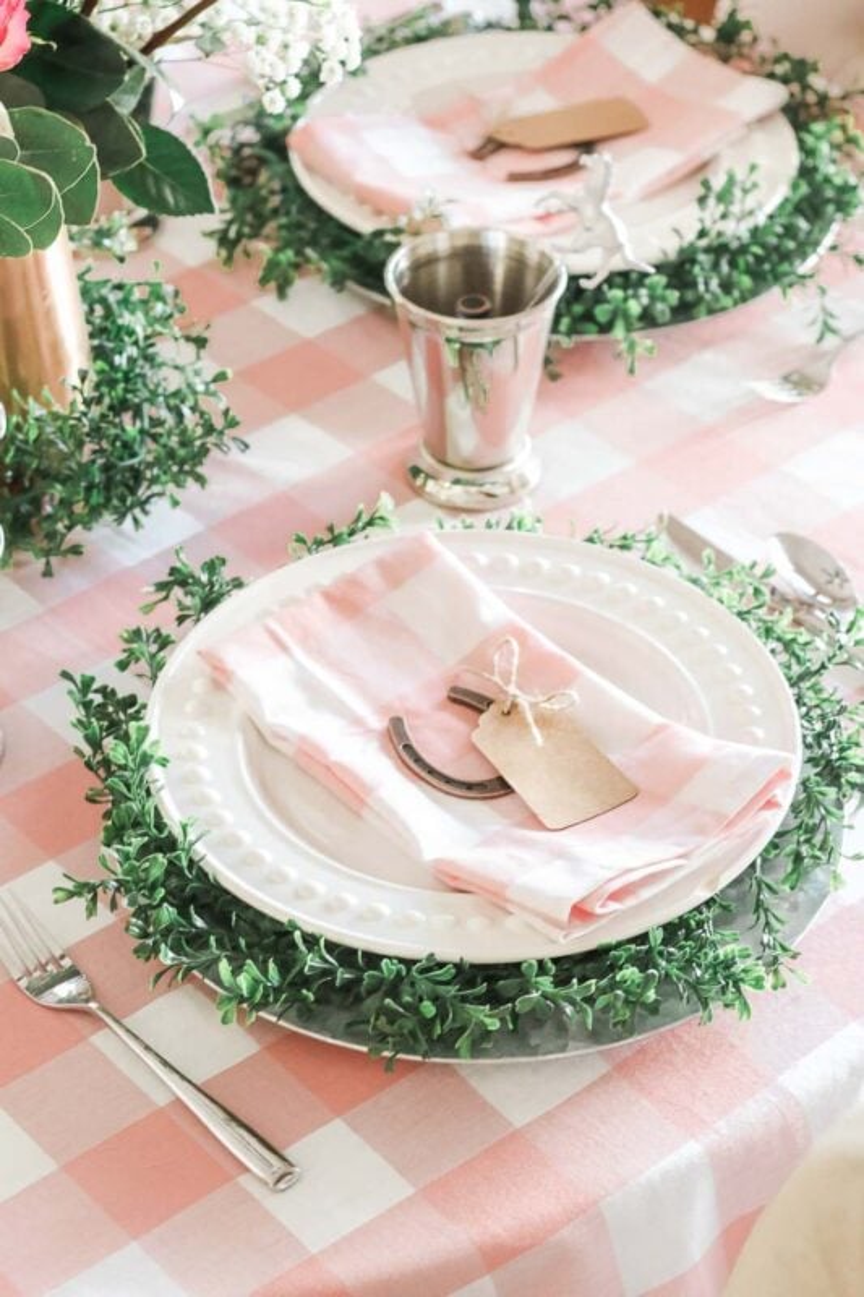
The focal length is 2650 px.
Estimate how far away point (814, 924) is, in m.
1.094
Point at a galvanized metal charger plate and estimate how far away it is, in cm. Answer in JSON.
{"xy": [579, 1035], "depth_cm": 103.8}
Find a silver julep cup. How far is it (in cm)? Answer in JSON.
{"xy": [475, 357], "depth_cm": 128.5}
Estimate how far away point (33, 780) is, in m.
1.180
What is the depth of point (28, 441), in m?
1.274
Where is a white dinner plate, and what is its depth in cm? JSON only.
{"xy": [352, 851], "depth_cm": 109.0}
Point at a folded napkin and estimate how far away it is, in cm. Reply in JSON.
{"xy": [409, 676], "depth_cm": 116.1}
